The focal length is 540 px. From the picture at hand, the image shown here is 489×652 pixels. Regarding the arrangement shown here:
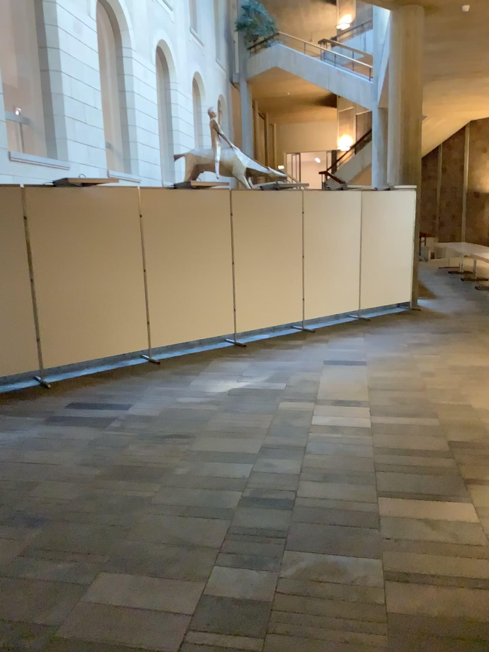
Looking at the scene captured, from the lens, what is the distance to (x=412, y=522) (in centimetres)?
278

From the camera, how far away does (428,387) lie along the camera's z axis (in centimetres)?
493

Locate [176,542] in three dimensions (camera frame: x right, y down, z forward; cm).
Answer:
(-33, 110, 266)

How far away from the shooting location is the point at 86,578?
2410 millimetres

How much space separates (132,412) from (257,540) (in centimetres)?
209

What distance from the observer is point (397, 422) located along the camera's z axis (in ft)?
13.5

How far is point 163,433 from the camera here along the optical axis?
405 centimetres

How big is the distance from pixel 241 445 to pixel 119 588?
158 cm

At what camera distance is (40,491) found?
3.20 m

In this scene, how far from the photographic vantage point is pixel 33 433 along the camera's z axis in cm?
409

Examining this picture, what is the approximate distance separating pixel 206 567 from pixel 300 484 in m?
0.92

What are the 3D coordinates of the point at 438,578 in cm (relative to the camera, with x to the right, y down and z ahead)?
(84, 112, 234)

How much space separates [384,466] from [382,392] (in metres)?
1.49

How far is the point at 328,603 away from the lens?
220 cm

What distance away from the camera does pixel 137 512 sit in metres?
2.95

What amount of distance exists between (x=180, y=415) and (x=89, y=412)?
2.55ft

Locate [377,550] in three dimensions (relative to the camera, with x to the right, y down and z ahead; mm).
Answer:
(631, 1093, 2555)
